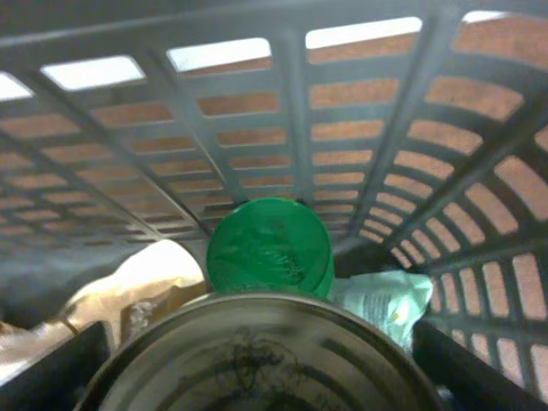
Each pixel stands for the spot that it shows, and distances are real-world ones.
**How far is point (224, 87) located from point (322, 160)? Reply in plain English.**
That's roughly 0.063 metres.

**How far is point (73, 167) located from point (145, 289)? Reply in plain English.**
That's roughly 0.140 metres.

**How far is point (10, 18) located from point (346, 126)? Reply in plain English.**
That's roughly 0.103 metres.

**Need the closer of point (224, 87) and point (346, 126) to the camera. Reply in plain English.**
Pretty sure it's point (224, 87).

